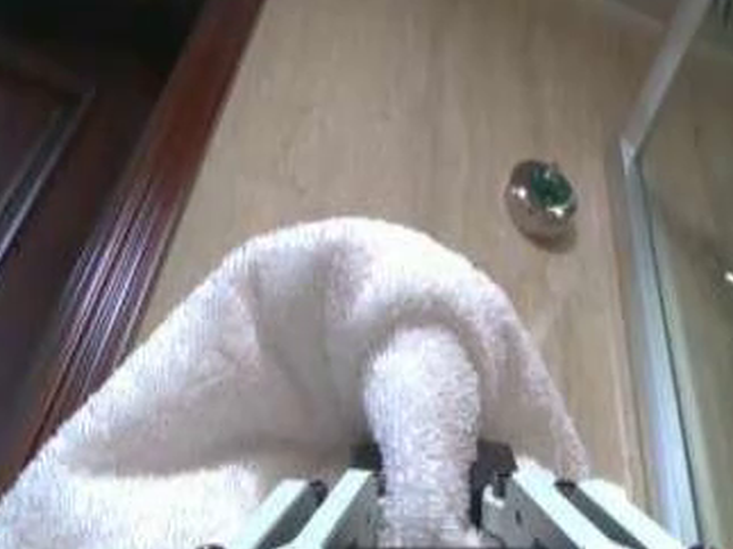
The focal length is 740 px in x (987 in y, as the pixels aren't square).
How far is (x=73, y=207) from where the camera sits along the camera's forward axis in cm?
91.0

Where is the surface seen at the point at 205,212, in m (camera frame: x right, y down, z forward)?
(-0.173, -0.051, 0.807)

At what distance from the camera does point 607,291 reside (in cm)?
89.0

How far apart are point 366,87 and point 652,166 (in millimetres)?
394

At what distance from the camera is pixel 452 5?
3.867 ft

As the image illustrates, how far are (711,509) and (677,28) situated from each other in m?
0.483

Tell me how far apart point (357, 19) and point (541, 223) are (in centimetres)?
37.2

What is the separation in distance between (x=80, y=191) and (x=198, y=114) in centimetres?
17.7

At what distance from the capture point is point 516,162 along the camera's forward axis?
3.244 ft

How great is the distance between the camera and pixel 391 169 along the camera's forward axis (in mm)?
920

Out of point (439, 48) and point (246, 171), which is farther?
point (439, 48)

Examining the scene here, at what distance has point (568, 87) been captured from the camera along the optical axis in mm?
1132

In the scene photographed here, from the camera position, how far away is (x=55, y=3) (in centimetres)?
108.4

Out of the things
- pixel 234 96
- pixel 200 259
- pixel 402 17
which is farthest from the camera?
pixel 402 17

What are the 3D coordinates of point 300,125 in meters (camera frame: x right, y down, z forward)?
(-0.081, -0.140, 0.925)

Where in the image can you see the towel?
[318,373]

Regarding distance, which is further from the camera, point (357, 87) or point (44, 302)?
point (357, 87)

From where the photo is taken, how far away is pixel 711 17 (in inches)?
35.89
